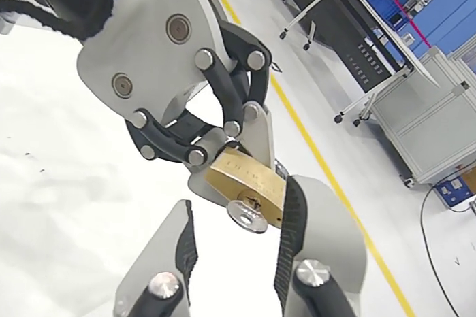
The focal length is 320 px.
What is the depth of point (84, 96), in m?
0.409
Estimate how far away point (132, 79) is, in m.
0.150
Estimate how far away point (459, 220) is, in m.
3.333
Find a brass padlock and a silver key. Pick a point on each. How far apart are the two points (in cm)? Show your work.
Brass padlock: pixel (247, 179), depth ~ 15.1 cm
Silver key: pixel (250, 215), depth ~ 15.6 cm
Offset across the image ~ 1.7 cm
Depth offset = 15.6 - 15.1 = 0.5 cm
Distance = sqrt(offset across the image**2 + depth offset**2) = sqrt(1.7**2 + 0.5**2) = 1.8 cm
